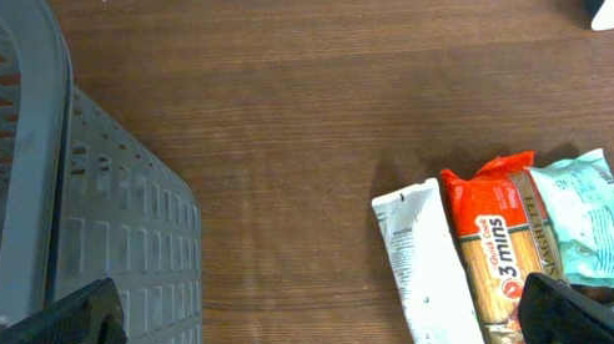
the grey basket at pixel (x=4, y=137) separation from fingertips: 36 cm
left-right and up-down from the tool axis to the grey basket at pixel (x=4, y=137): left: 27 cm, down: 6 cm
